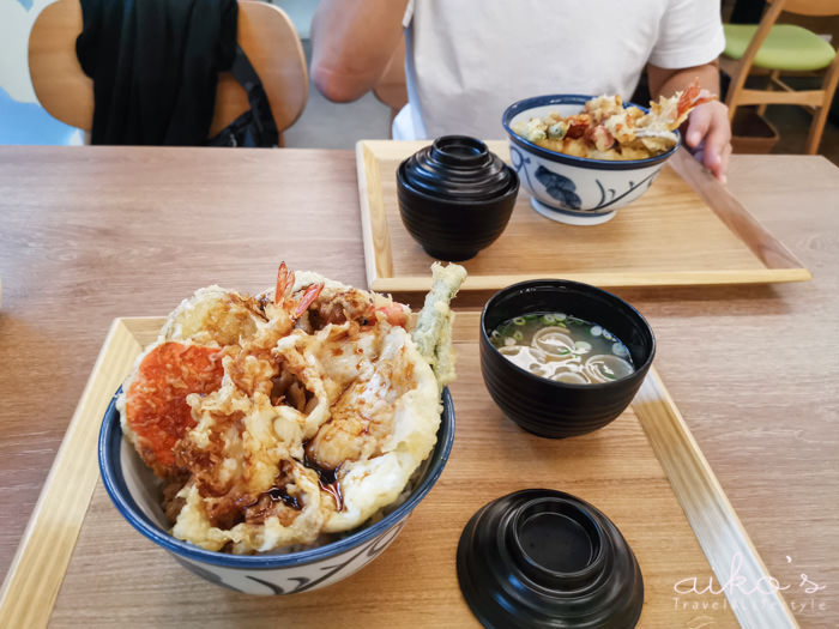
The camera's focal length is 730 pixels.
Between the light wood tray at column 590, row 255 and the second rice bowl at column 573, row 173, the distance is 0.07 metres.
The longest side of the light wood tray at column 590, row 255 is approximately 0.41 metres.
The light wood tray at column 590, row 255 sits 0.65 metres from the camera.
